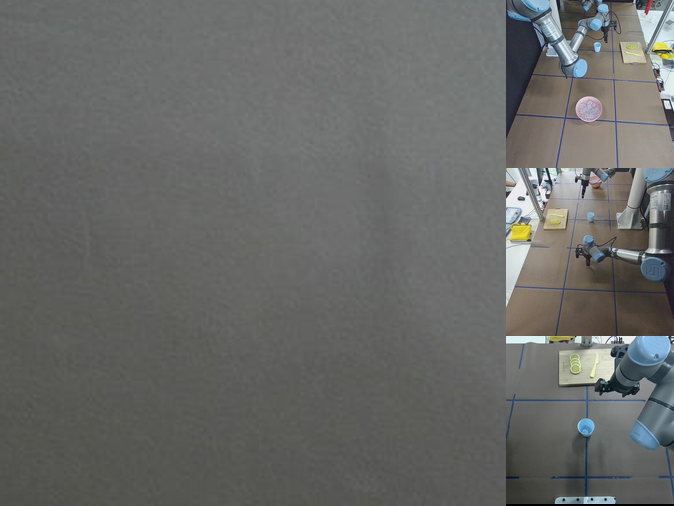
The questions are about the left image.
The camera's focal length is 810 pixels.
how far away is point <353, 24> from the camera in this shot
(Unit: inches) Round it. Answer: Roughly 6 inches from the viewpoint.
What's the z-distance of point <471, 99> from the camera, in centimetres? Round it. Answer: That's 16 centimetres.
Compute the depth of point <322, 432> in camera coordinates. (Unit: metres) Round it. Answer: That's 0.16 metres.
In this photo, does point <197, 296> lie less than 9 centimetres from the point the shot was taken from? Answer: No.
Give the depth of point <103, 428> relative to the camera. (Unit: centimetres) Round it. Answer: About 16 centimetres.
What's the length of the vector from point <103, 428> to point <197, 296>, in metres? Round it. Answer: Looks like 0.03 metres.
